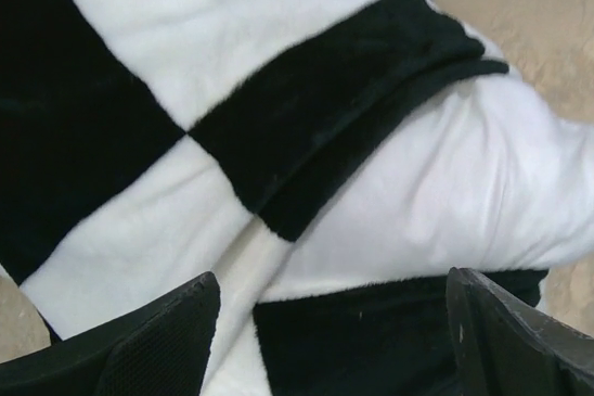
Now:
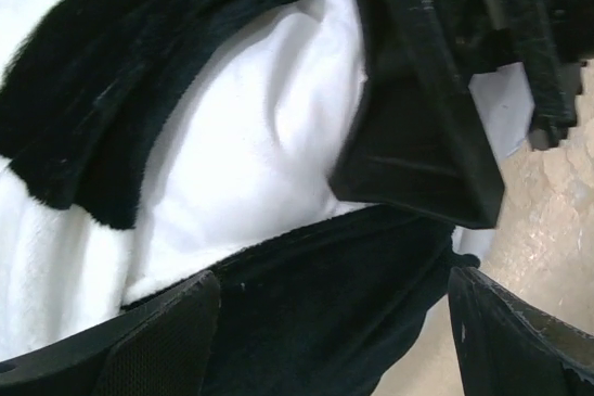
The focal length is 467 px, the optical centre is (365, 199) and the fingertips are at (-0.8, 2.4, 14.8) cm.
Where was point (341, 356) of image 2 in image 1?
out of view
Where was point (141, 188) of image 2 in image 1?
[318, 211]
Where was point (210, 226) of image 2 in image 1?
[348, 256]
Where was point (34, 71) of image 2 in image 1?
[260, 94]
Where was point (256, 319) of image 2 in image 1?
[361, 344]
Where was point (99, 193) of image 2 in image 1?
[281, 206]
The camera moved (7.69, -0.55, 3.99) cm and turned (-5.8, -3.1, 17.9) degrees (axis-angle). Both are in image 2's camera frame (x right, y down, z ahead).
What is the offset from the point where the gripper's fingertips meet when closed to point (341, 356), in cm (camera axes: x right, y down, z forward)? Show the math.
Same point in image 1: out of view, so can't triangulate
Depth ≈ 21.3 cm
Right of the camera = (x − centre x) × depth ÷ focal length = (341 − 365) × 21.3 ÷ 467 = -1.1 cm
Down from the camera = (y − centre y) × depth ÷ focal length = (356 − 199) × 21.3 ÷ 467 = 7.2 cm
From the fingertips = (right, down, depth) − fingertips = (-1.1, 7.2, 21.3) − (-0.8, 2.4, 14.8) = (-0.3, 4.8, 6.5) cm
Between the fingers? no
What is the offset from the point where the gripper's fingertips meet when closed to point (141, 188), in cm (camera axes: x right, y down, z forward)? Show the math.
Same point in image 1: (318, 211)
Lens distortion: small
Without the rotation = (318, 211) rotated by (5.8, 3.1, -17.9) degrees = (342, 174)
Disparity in x = 342 − 141 = 201 px
Pixels from centre = 342 − 365 = -23 px
Depth = (focal length × move right − pixels from centre × move ahead) ÷ disparity = (467 × 7.69 − (-23) × 3.99) ÷ 201 = (3591.23 − (-91.77)) ÷ 201 = 3683 ÷ 201 = 18.3 cm
Right of the camera = (x − centre x) × depth ÷ focal length = (141 − 365) × 18.3 ÷ 467 = -8.8 cm
Down from the camera = (y − centre y) × depth ÷ focal length = (188 − 199) × 18.3 ÷ 467 = -0.4 cm
From the fingertips = (right, down, depth) − fingertips = (-8.8, -0.4, 18.3) − (-0.8, 2.4, 14.8) = (-8.0, -2.8, 3.5) cm
Between the fingers? no
